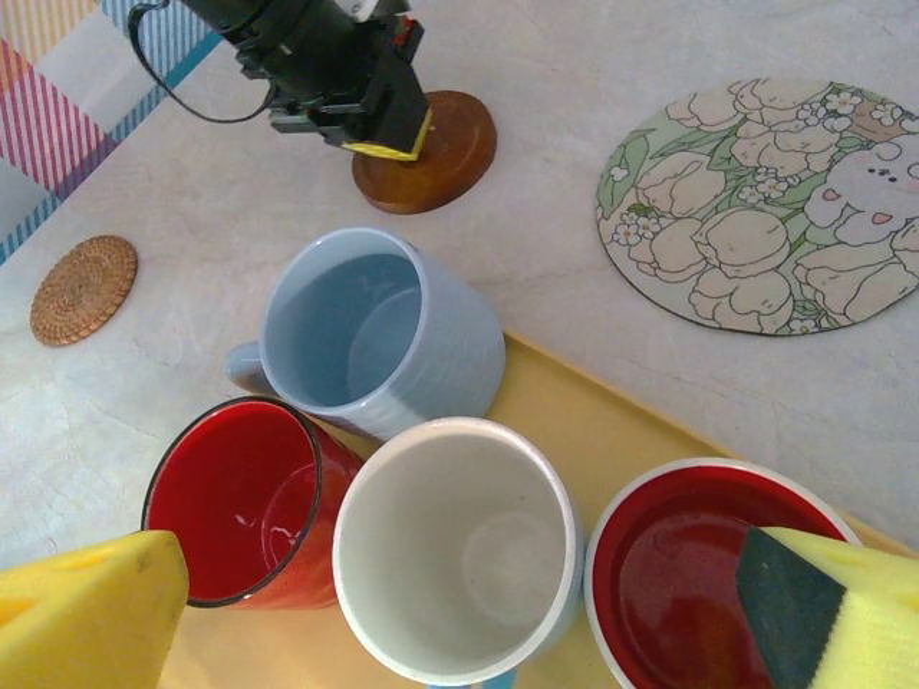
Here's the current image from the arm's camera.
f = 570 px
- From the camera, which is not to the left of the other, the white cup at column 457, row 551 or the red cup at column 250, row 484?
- the white cup
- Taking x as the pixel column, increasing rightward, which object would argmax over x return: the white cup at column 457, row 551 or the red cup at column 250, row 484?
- the white cup
